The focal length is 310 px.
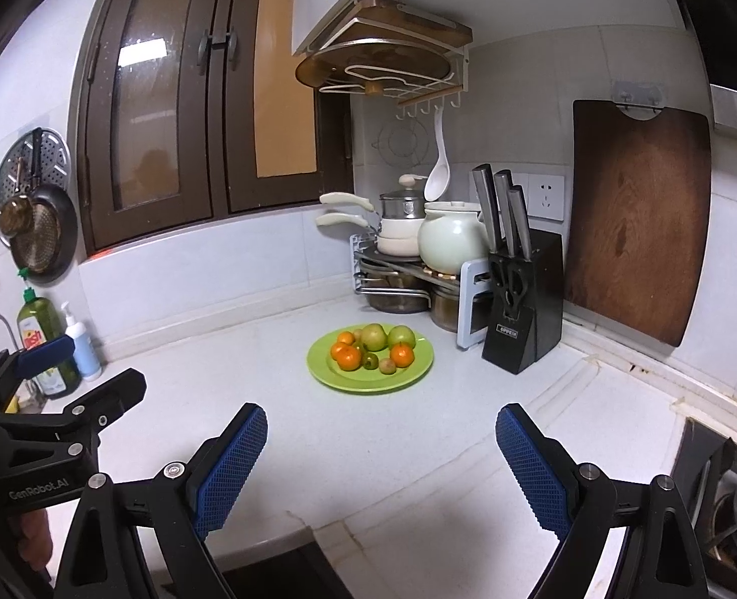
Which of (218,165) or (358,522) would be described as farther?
(218,165)

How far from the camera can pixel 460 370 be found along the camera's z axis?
49.4 centimetres

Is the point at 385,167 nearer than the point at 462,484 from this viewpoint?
No

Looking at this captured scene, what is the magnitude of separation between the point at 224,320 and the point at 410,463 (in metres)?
0.562

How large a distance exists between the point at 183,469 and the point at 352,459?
30.3 cm

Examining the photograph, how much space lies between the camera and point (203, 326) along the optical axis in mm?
668

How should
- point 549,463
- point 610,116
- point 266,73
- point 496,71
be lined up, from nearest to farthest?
point 549,463 → point 610,116 → point 496,71 → point 266,73

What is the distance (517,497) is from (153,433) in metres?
0.503

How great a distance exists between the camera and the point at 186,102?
21.57 inches

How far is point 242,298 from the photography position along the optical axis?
2.364ft

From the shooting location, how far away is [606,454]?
0.272m

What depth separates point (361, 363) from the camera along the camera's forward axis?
1.677 ft

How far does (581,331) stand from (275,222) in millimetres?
717

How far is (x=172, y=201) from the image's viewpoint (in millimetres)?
617

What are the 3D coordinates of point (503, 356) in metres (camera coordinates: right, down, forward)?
(0.227, 0.094, 0.480)

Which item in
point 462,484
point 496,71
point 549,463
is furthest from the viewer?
point 496,71

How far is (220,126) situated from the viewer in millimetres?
616

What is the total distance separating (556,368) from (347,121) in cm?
80.0

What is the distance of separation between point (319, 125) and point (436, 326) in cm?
61.2

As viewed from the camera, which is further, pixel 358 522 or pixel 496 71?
pixel 496 71

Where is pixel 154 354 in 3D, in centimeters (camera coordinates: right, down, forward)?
(-49.7, 11.8, 58.5)

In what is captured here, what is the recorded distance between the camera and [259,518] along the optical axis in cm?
25.0

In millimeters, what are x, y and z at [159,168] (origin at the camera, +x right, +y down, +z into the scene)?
(-510, -325, 580)
